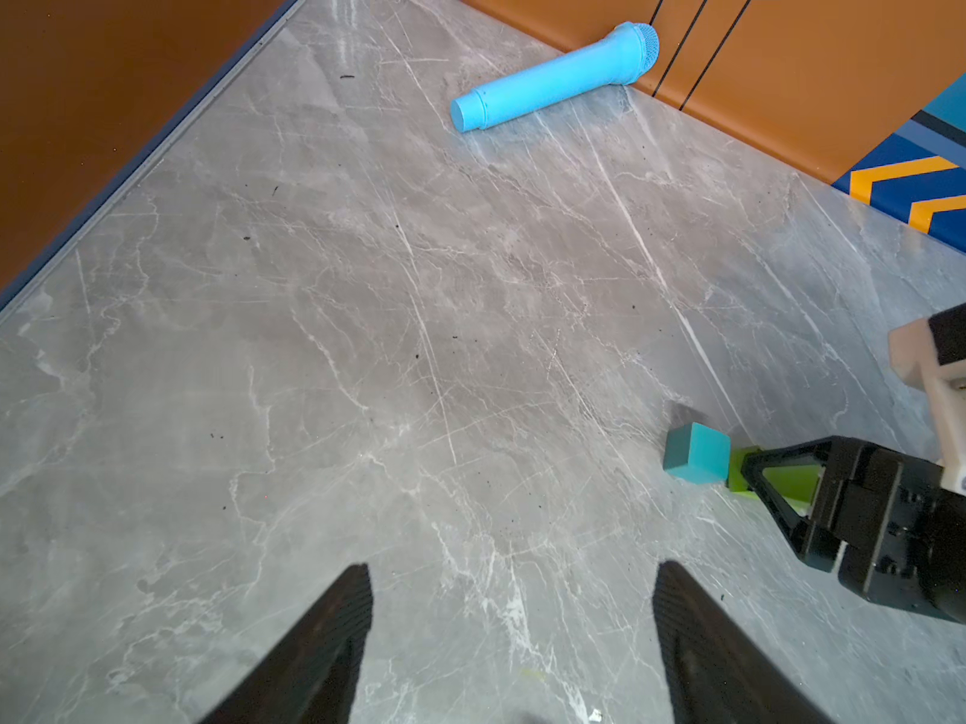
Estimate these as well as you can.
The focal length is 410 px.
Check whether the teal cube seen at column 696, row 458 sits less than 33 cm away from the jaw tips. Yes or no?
Yes
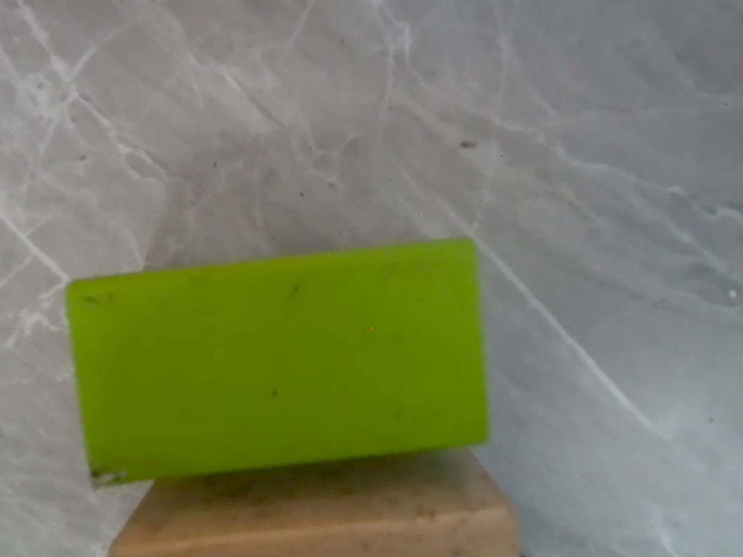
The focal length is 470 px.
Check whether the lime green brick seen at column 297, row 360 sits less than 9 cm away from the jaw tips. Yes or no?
Yes
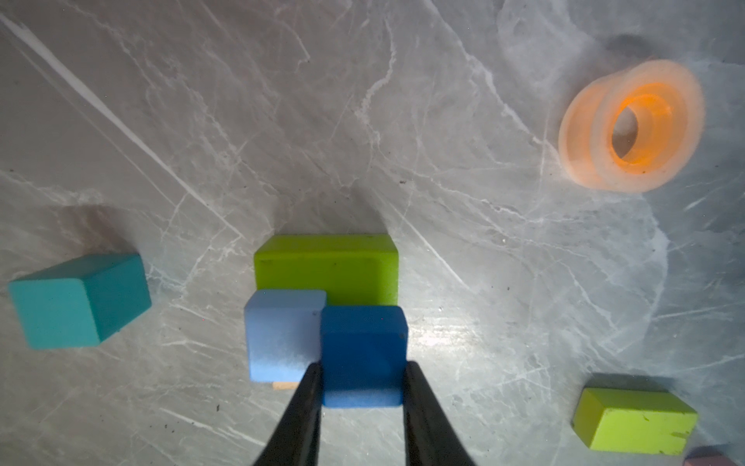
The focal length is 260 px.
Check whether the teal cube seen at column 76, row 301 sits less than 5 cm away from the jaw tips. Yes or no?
No
